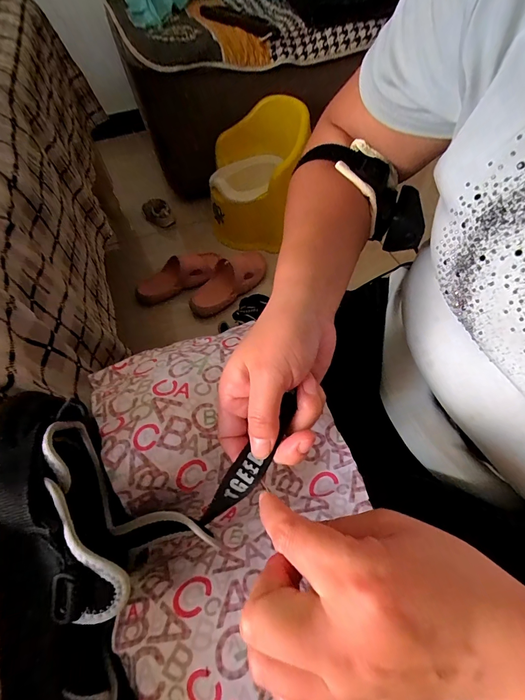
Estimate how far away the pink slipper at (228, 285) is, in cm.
93.0
